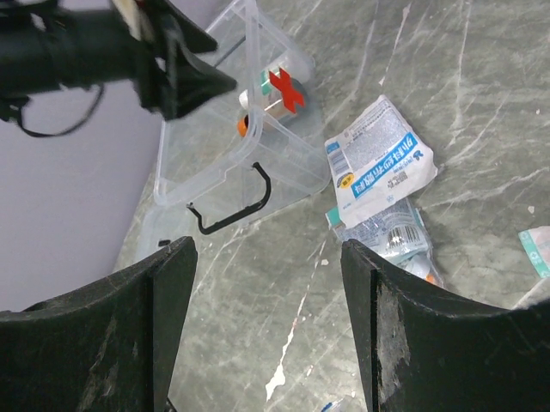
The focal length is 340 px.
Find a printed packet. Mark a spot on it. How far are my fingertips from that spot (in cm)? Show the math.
Where the fingertips would meet: at (274, 241), depth: about 14.9 cm
Printed packet: at (378, 163), depth: about 30.7 cm
Ahead = object depth - fingertip depth = 30.7 - 14.9 = 15.8 cm
Right of the fingertips: about 9.1 cm
Down from the fingertips: about -5.3 cm
Straight-line distance = sqrt(ahead^2 + right^2 + down^2) = sqrt(15.8^2 + 9.1^2 + (-5.3)^2) = 19.0 cm
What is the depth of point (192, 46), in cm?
35.1
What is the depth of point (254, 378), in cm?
35.9
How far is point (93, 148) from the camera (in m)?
0.658
